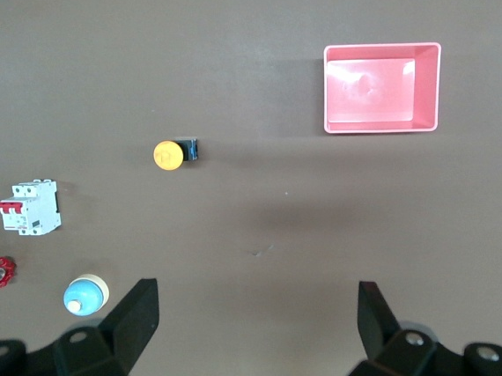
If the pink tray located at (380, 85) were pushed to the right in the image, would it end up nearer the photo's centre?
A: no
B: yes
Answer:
A
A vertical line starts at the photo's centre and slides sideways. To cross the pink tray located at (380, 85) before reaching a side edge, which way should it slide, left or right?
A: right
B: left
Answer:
A
